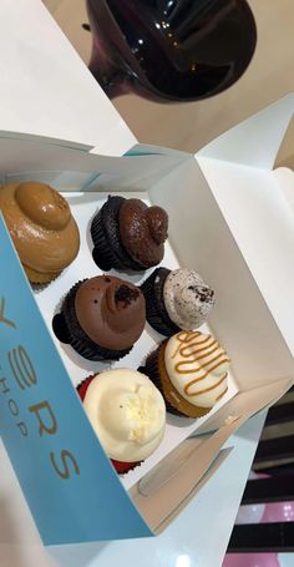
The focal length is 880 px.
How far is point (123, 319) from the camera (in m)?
0.665
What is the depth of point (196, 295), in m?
0.703
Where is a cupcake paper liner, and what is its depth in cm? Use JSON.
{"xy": [156, 378], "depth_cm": 70.1}
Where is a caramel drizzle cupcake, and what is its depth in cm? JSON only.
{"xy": [197, 368], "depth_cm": 69.9}
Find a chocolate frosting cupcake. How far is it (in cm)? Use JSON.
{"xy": [101, 318], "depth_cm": 66.6}
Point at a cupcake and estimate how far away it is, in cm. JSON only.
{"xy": [125, 415], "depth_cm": 60.5}
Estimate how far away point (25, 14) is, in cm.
75.1
